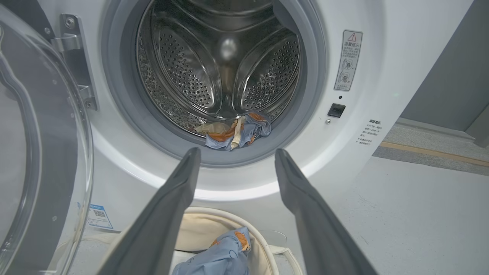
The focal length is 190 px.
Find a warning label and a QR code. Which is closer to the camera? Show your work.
Warning label: pixel (352, 36), depth ≈ 25.0 cm
QR code: pixel (99, 213), depth ≈ 43.4 cm
Comparison: 25.0 < 43.4
Closer: warning label
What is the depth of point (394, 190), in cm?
93.6
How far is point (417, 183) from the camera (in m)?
1.02
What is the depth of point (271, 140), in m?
0.36
